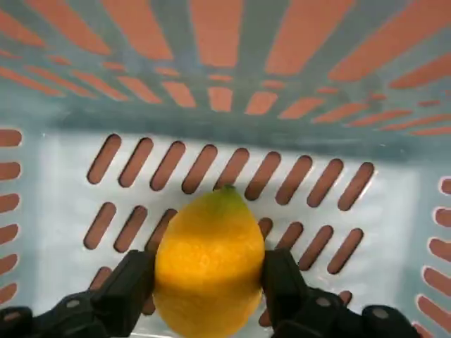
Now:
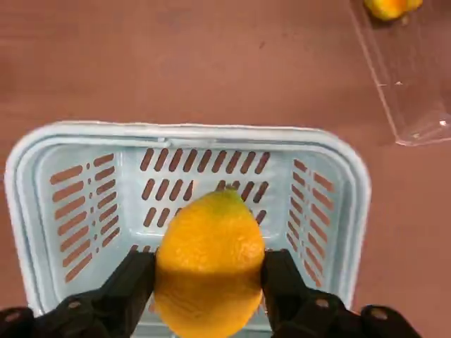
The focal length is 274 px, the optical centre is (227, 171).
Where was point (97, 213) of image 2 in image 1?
out of view
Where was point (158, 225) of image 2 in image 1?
hidden
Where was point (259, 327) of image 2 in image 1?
out of view
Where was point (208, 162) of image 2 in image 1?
[240, 175]
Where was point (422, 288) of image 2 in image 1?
out of view
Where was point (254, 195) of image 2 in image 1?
[330, 256]
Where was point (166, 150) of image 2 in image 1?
[150, 141]
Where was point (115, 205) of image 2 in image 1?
[9, 258]
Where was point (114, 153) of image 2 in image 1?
[25, 132]
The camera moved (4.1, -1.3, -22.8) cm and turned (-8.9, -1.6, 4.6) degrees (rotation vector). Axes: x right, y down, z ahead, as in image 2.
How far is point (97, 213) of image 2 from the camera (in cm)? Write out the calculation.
Match in image 1: out of view, so can't triangulate
Depth by eye ≈ 35.8 cm
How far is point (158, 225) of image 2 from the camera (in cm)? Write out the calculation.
Match in image 1: hidden, so can't triangulate
Depth by eye ≈ 44.1 cm
